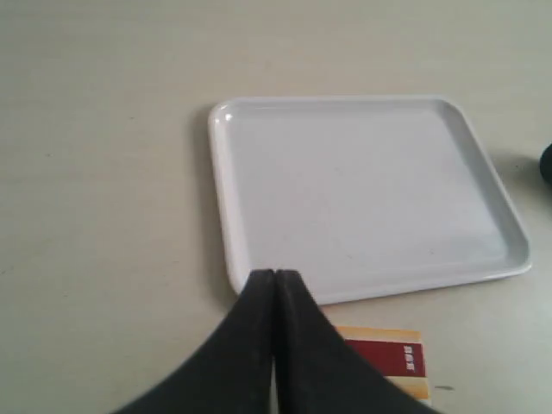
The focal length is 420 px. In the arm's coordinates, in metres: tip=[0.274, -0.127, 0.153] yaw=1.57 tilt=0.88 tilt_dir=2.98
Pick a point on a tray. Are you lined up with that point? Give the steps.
Tray: pixel (374, 196)
Spot straight below the gripper: (223, 370)
Gap right in the image: about 0.122 m
Gap up in the image: about 0.143 m
Image right, in the arm's axes = (cos(yaw), sin(yaw)) = (cos(1.57), sin(1.57)) = (0.001, 1.000)
Image up, in the arm's axes = (-sin(yaw), cos(yaw)) = (-1.000, 0.001)
Move = gap right * image right + gap up * image up = 0.122 * (0.001, 1.000) + 0.143 * (-1.000, 0.001) = (-0.143, 0.122) m
Goal = tip + move = (0.274, -0.127) + (-0.143, 0.122) = (0.131, -0.005) m
Distance to move = sqrt((-0.143)^2 + 0.122^2) = 0.188 m
Lined up (within 0.02 m)? 0.188 >= 0.02, so no
